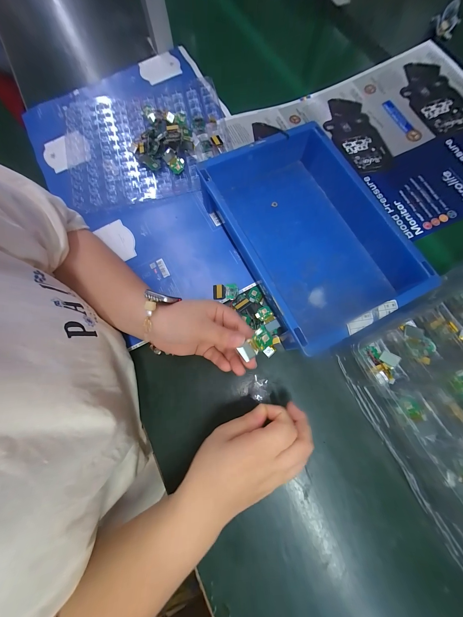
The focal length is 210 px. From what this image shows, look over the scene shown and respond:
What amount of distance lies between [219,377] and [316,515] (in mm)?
203

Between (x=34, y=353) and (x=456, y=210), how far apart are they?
625 mm

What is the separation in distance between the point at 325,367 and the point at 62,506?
299 millimetres

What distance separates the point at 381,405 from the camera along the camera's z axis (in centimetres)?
24.9

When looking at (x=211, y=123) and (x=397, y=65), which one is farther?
(x=397, y=65)

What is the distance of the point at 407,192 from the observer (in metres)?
0.382

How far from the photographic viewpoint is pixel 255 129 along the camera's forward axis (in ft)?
1.388

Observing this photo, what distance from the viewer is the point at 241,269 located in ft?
1.080

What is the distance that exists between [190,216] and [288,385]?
309mm

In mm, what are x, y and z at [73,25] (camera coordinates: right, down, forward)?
(-575, -1029, 764)

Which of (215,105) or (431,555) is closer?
(431,555)

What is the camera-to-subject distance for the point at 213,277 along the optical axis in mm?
330

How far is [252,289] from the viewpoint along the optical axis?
1.049ft

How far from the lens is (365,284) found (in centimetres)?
33.2

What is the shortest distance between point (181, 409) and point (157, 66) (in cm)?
70.8

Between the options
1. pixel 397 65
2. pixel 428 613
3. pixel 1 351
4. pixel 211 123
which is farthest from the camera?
pixel 397 65

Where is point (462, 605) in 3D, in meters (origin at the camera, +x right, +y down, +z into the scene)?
(0.258, 0.332, 0.235)

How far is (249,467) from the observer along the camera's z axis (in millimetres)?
189

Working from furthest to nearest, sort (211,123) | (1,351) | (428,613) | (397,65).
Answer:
(397,65), (211,123), (428,613), (1,351)

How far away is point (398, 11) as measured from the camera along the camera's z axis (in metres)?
0.748

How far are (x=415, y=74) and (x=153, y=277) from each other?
0.687m

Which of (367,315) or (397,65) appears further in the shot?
(397,65)

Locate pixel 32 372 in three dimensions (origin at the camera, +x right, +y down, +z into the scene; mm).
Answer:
(-148, 48, 157)
